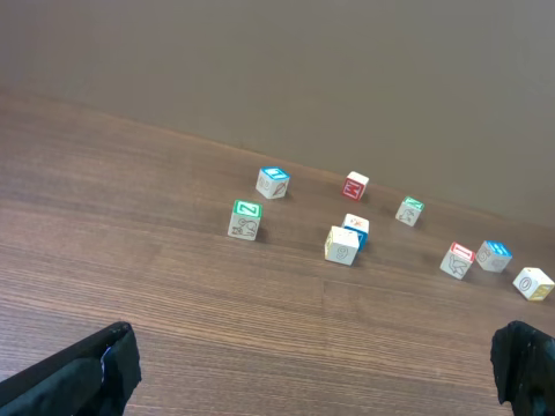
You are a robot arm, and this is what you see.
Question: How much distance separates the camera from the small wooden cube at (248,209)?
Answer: Depth: 40.0 cm.

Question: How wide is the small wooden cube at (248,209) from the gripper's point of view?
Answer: I'd put it at 3.0 cm.

